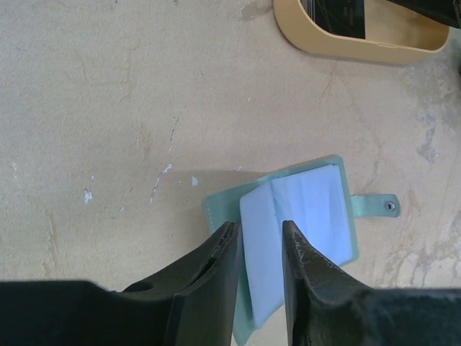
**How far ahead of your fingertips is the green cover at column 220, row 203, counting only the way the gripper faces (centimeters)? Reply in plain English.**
Ignoring sideways offset, the green cover at column 220, row 203 is ahead of the fingertips along the approach axis by 6.5 cm.

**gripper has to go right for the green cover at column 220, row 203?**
no

